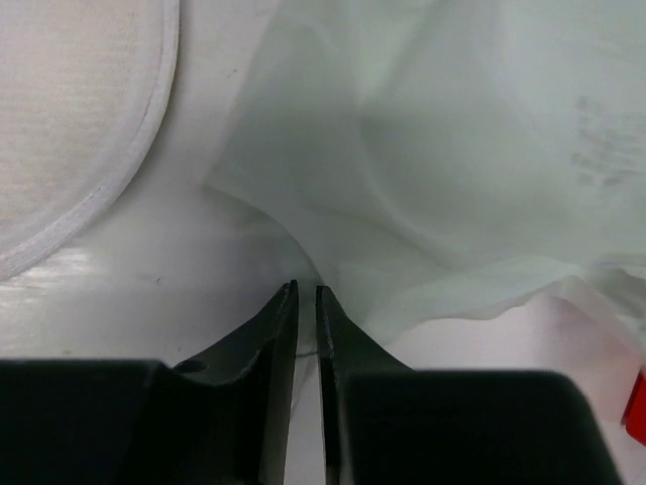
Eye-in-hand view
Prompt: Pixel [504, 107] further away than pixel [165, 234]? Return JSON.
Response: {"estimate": true}

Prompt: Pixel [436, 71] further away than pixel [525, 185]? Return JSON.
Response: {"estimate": false}

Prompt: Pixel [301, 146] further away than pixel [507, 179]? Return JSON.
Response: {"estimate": false}

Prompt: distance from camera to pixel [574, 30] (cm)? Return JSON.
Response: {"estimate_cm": 16.7}

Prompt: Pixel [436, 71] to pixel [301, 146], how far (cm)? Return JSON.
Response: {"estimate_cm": 5.8}

